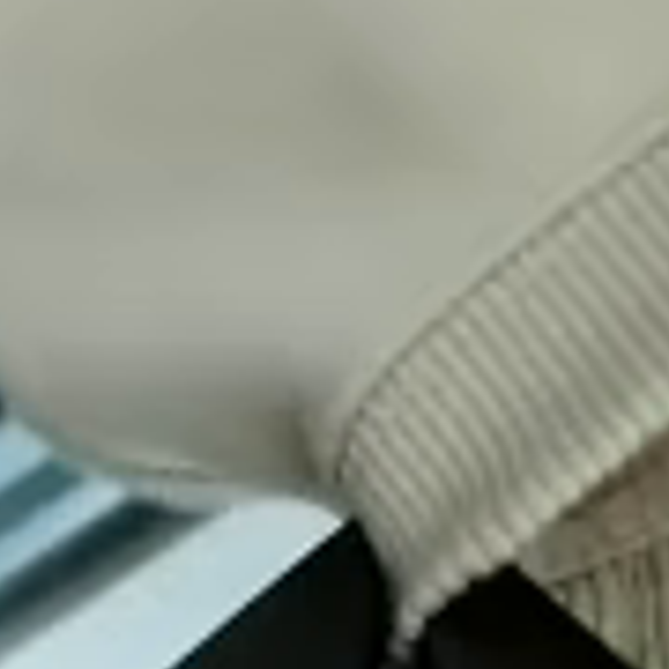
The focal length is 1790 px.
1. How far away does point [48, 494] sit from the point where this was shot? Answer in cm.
Approximately 36.5 centimeters.
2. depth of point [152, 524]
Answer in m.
That's 0.373 meters.
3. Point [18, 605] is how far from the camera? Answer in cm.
Estimated at 37.0 centimeters.
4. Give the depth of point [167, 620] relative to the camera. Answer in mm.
The camera is 382 millimeters from point [167, 620].
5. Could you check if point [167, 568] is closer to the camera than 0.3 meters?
No.
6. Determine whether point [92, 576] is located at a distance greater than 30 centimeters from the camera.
Yes.
